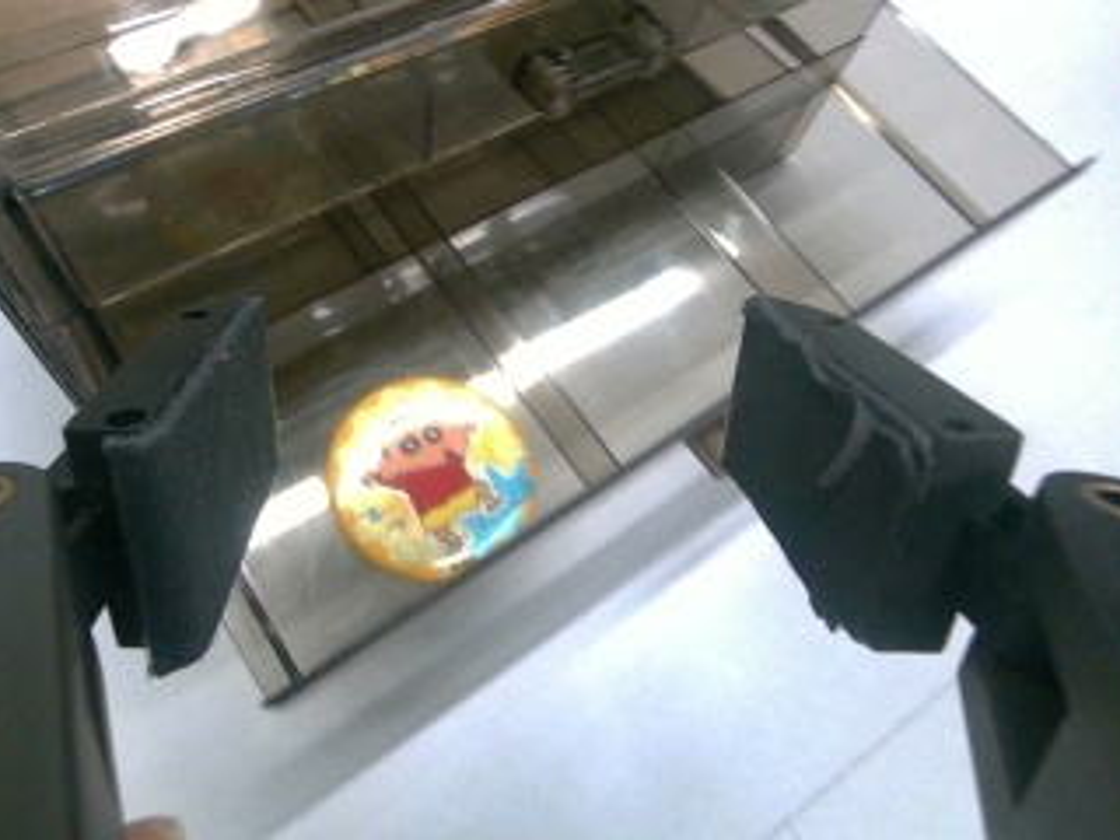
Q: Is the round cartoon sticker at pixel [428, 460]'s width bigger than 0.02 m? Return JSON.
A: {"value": true}
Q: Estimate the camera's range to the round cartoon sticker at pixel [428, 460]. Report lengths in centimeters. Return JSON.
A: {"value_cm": 15.7}
